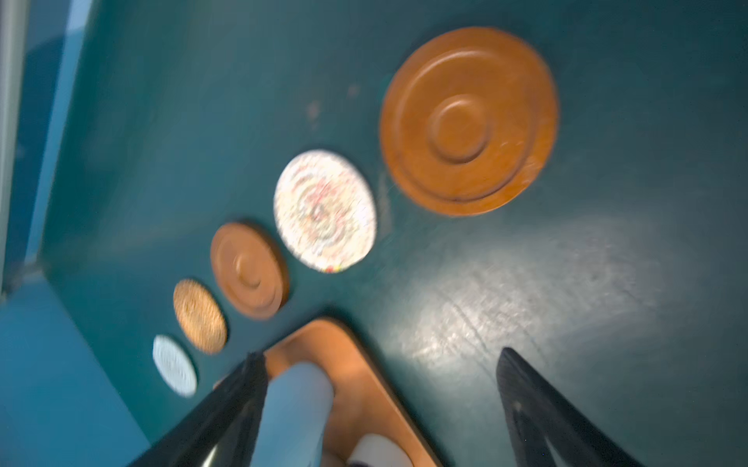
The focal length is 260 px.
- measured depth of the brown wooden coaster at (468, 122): 17 centimetres
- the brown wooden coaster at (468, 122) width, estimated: 11 centimetres
